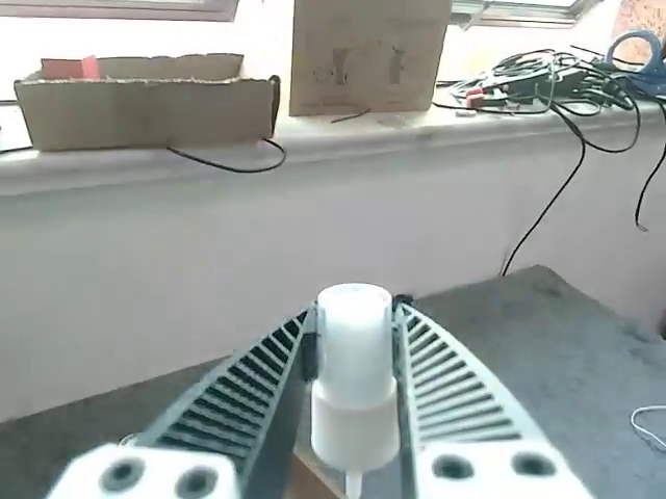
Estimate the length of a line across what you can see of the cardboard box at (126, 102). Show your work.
Physical size ≈ 18.2 cm
Edge pixels: (20, 106), (278, 98)
Size in pixels = √((278 − 20)² + (106 − 98)²) = 258 px
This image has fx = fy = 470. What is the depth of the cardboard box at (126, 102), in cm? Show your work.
Depth = focal length × physical size / size in pixels = 470 × 18.2 / 258 = 33.2 cm
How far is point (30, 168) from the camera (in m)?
0.35
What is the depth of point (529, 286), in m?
0.73
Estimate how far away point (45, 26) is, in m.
0.73
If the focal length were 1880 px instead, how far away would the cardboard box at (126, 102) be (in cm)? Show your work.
Depth = focal length × physical size / size in pixels = 1880 × 18.2 / 258 = 132.6 cm
